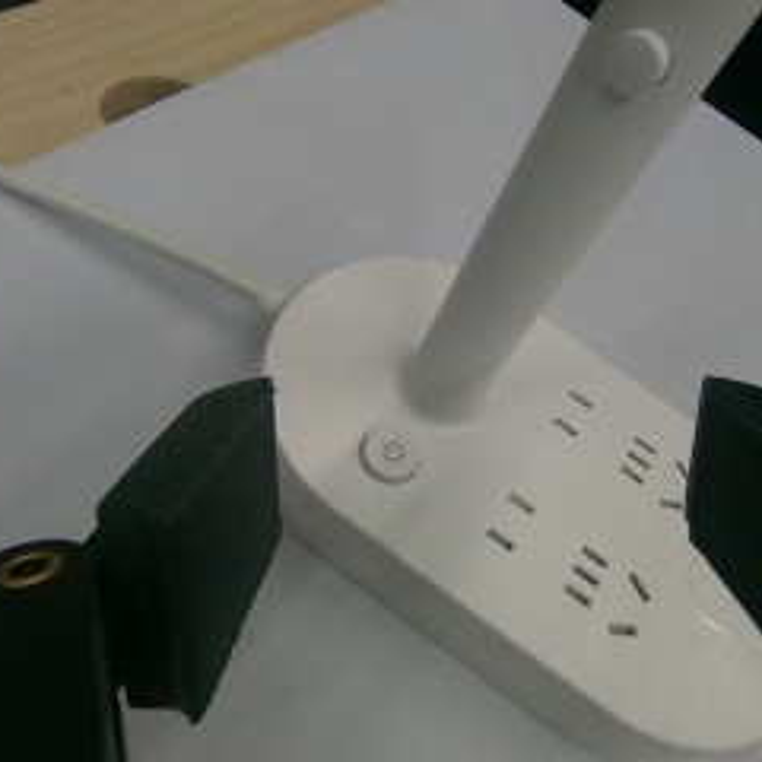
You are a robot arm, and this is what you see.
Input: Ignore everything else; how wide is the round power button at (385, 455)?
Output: Something like 0.015 meters.
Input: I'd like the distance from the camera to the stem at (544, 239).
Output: Close to 0.137 meters.
